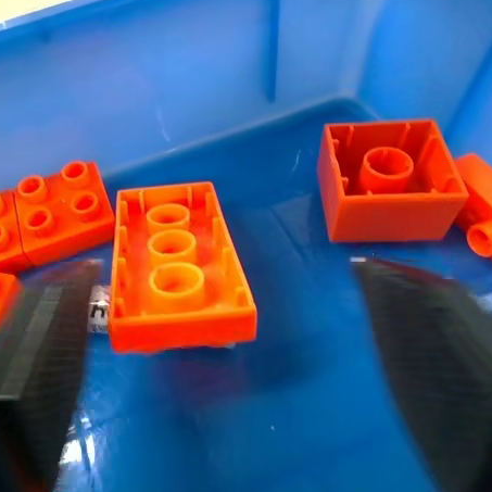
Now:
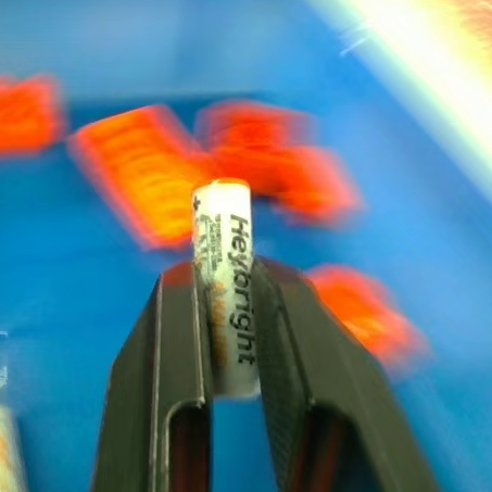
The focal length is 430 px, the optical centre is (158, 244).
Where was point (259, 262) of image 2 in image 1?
on the gripper
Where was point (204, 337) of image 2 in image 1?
on the gripper
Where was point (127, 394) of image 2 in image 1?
on the gripper
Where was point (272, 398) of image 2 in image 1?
on the gripper
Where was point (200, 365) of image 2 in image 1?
on the gripper
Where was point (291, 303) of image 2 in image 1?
on the gripper
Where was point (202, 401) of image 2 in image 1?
on the gripper
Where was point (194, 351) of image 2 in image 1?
on the gripper
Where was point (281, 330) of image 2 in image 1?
on the gripper
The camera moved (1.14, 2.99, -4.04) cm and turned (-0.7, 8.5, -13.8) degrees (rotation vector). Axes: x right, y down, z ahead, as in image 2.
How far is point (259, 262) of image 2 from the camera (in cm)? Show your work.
Same point in image 1: it moves with the camera, so can't triangulate
Depth ≈ 8.9 cm
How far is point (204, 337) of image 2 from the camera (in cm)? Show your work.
Same point in image 1: it moves with the camera, so can't triangulate
Depth ≈ 6.9 cm
